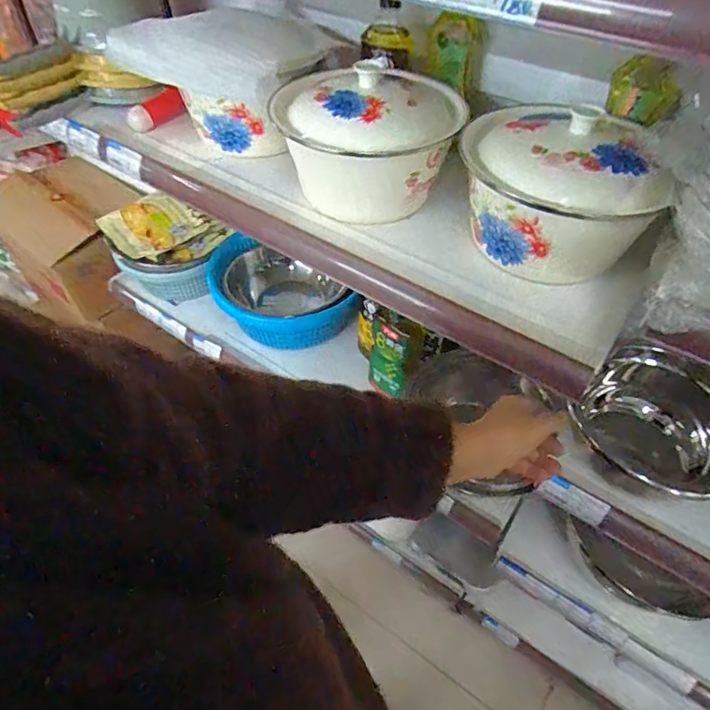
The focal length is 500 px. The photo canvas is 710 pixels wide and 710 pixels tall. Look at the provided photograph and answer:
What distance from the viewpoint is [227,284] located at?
1036mm

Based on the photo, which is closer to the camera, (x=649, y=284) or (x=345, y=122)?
(x=649, y=284)

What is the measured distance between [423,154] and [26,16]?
0.925 metres

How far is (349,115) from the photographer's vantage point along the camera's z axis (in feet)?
1.755

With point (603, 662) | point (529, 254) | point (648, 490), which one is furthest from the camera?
point (603, 662)

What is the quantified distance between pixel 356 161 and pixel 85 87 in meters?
0.544

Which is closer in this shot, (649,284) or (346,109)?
(649,284)

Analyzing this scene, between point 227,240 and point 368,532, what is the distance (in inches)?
28.33

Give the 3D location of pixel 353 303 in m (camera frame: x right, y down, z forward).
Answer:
(-0.004, -0.095, 0.903)

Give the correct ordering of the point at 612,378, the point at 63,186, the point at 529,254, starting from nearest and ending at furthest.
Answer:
the point at 529,254 < the point at 612,378 < the point at 63,186

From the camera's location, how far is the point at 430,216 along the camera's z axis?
24.79 inches

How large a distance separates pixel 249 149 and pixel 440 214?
0.959ft

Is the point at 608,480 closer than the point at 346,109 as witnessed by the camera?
No

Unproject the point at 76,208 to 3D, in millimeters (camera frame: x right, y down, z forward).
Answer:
(-673, -355, 1196)

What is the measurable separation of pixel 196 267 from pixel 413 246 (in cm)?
55.1

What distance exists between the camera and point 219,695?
365 millimetres

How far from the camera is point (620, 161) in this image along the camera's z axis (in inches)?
18.74

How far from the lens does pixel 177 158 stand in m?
0.707

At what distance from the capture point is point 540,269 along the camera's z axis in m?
0.541

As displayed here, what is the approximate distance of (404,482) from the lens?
16.07 inches

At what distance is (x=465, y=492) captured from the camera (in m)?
0.761

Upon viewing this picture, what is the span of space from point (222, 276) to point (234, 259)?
4.9 centimetres

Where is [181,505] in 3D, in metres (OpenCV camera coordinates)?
(-0.134, 0.116, 0.384)
